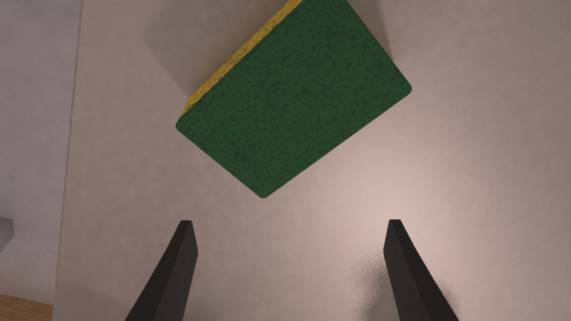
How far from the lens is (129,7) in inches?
7.23

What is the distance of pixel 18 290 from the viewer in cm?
167.9

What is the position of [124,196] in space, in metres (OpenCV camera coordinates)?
(-0.112, 0.025, 0.252)

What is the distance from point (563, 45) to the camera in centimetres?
19.5

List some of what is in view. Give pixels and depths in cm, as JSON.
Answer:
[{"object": "sponge", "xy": [293, 94], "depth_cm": 17.3}]

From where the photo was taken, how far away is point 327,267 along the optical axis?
0.962ft

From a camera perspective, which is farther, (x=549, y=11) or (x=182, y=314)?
(x=549, y=11)

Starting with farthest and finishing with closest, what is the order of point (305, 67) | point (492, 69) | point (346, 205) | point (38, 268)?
point (38, 268) → point (346, 205) → point (492, 69) → point (305, 67)

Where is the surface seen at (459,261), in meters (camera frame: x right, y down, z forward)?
(0.139, 0.081, 0.290)

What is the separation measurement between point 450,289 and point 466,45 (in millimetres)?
211

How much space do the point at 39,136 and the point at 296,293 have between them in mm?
1258

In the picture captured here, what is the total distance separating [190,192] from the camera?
0.250 meters

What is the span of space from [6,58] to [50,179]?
0.450 m

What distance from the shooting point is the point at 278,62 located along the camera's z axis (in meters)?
0.164

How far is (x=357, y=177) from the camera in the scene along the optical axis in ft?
0.799

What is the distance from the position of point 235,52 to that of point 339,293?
221 mm

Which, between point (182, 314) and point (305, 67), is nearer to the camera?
point (182, 314)

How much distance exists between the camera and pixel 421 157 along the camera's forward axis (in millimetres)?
235
